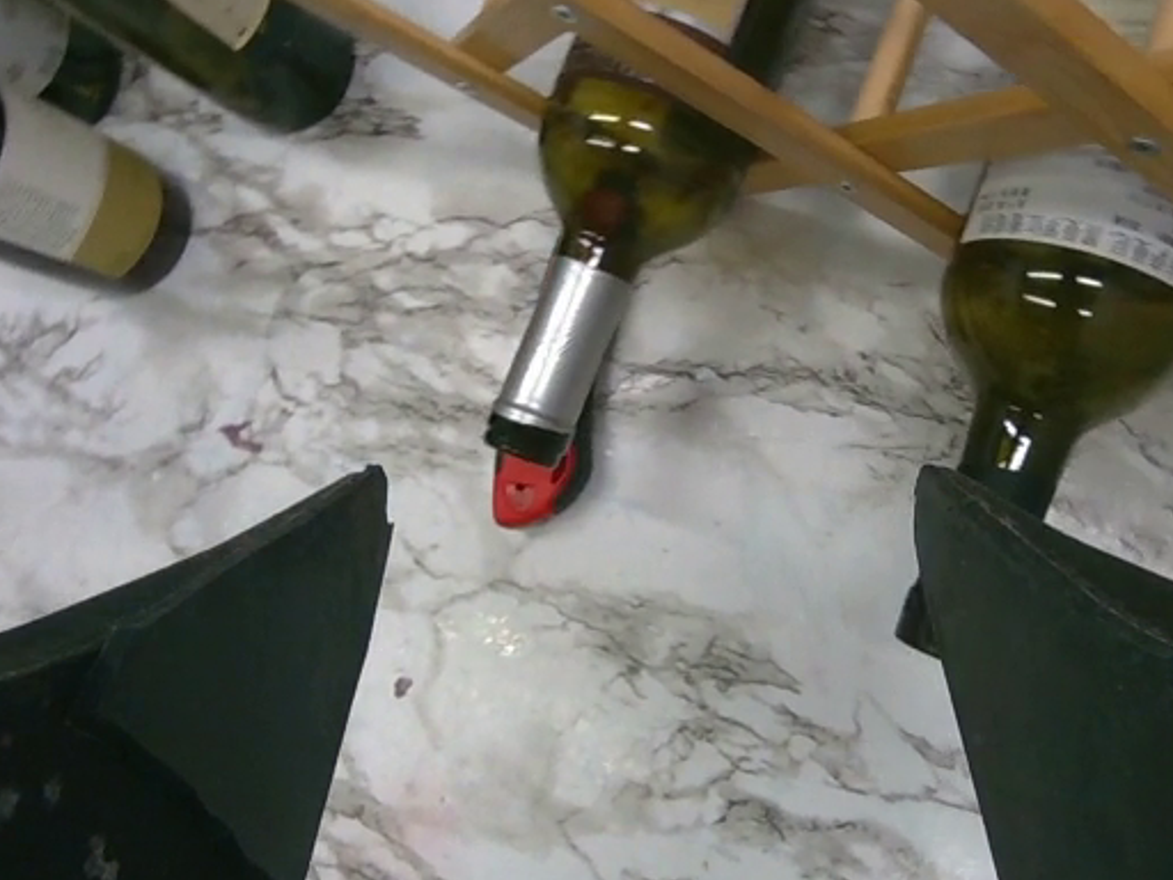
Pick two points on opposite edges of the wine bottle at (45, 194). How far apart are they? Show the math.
Actual span ≈ 6.4 cm
Edges: (20, 251), (78, 121)
Span in the image = √((78 − 20)² + (251 − 121)²) = 142 px
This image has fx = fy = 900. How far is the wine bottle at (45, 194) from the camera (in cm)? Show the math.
Distance = focal length × actual span / span in the image = 900 × 6.4 / 142 = 40.6 cm
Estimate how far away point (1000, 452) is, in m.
0.26
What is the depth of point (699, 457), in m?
0.37
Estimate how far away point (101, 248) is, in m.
0.42
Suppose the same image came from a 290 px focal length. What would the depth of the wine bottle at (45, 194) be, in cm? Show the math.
Distance = focal length × actual span / span in the image = 290 × 6.4 / 142 = 13.1 cm
